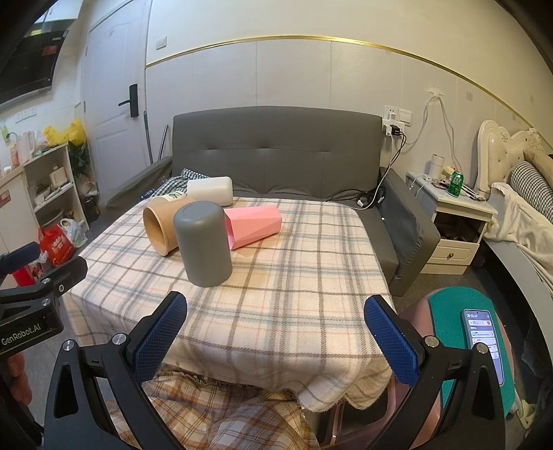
Which is the more distant of the spot at pixel 366,127 and the spot at pixel 166,267? Reply in plain English. -> The spot at pixel 366,127.
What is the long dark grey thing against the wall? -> It is a sofa with a padded backrest.
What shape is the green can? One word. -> Cylindrical
Who's closer to the camera, the nightstand at pixel 453,222 or the pink faceted cup at pixel 253,226? Reply in plain English. -> The pink faceted cup is in front.
Of the spot at pixel 356,221 and the spot at pixel 303,297, which lies nearer to the camera? Reply in plain English. -> the spot at pixel 303,297
How far away does the spot at pixel 135,183 sit from the point where this was shot? Reply in plain English. -> 35.1 inches from the camera.
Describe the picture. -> Robot grippers face a table with a plaid cloth and several cups on it, in a room with furniture along the walls.
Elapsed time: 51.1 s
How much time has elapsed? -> 51.1 seconds
